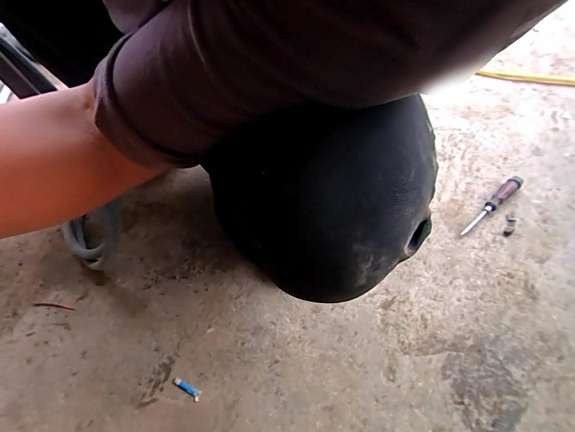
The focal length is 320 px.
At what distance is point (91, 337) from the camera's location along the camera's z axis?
0.51 metres

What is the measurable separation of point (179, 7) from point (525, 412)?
0.56 meters

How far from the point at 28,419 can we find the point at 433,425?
543 millimetres

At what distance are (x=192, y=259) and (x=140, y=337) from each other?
14.7 cm

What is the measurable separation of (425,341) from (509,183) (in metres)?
0.36

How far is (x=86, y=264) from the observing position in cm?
56.1

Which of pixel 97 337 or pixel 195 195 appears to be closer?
pixel 97 337

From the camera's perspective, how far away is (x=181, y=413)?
436mm

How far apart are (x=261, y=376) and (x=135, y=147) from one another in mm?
376

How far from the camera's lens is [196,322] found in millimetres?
512

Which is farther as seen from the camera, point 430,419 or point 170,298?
point 170,298

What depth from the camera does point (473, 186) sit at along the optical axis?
633 mm

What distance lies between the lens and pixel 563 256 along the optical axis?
54.9 cm

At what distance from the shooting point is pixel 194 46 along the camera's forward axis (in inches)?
6.45

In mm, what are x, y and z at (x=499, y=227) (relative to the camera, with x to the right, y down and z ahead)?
(379, 21, 572)

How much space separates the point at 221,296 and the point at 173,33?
43.5 cm

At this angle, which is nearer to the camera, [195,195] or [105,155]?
[105,155]

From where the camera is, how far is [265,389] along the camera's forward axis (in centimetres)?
44.9

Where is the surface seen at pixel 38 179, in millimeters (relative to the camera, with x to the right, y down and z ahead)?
(-163, -24, 209)

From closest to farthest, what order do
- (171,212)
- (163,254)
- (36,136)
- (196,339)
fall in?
(36,136) < (196,339) < (163,254) < (171,212)

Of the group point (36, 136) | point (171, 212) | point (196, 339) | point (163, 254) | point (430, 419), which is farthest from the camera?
point (171, 212)

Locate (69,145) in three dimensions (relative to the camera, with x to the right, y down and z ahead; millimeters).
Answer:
(-149, -48, 217)

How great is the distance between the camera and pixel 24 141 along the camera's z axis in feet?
0.69
